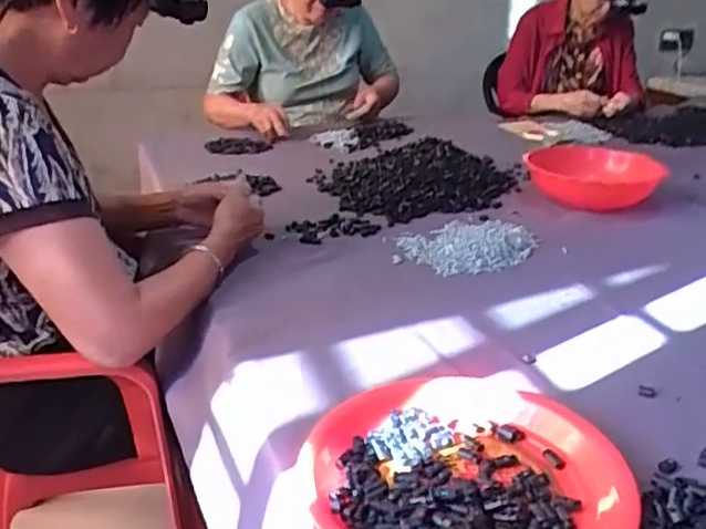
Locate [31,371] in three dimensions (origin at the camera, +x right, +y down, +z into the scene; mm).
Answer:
(-377, 125, 832)

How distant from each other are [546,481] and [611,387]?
0.188 metres

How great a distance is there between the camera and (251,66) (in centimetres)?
194.3

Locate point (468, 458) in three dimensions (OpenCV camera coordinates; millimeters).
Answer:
(100, 168, 613)

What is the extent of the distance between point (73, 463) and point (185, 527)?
0.176 meters

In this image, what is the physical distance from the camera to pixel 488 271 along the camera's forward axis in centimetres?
101.0

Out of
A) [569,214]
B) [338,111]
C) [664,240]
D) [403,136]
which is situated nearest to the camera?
[664,240]

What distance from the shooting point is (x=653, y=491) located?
0.576 meters

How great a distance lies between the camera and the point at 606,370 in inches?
30.66

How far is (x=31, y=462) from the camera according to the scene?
0.941 m

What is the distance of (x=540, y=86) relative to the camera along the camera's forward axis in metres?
2.253

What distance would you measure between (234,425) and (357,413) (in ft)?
0.574

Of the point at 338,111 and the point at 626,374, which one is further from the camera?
the point at 338,111

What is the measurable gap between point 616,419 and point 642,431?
0.024 m

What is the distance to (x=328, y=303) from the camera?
0.924 meters

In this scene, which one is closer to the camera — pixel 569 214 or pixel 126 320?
pixel 126 320

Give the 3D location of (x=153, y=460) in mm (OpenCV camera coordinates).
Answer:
(-266, 262, 945)

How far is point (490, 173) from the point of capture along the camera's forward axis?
1.405 meters

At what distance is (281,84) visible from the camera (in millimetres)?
1983

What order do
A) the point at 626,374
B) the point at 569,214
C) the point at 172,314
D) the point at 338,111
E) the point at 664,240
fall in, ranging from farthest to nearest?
the point at 338,111
the point at 569,214
the point at 664,240
the point at 172,314
the point at 626,374

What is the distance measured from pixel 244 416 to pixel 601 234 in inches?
25.80

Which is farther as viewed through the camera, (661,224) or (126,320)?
(661,224)

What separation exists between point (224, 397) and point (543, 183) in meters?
0.759
